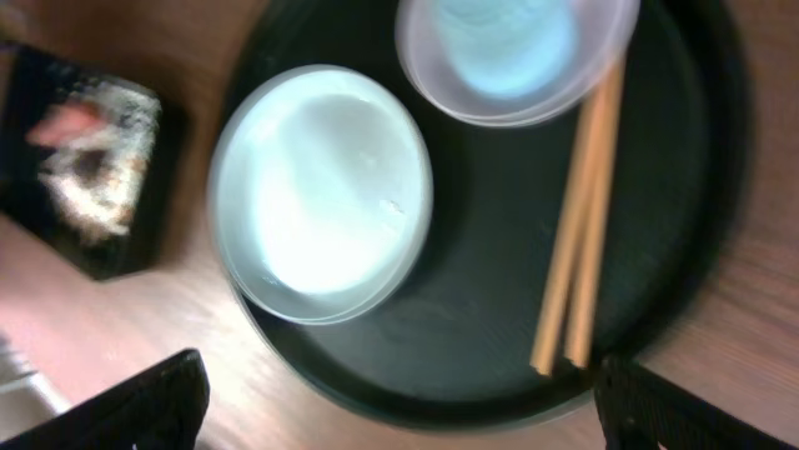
- the small round white dish at <320, 188> lateral side: left
- tool tip to the small round white dish at <320, 188> along axis: 23.5 centimetres
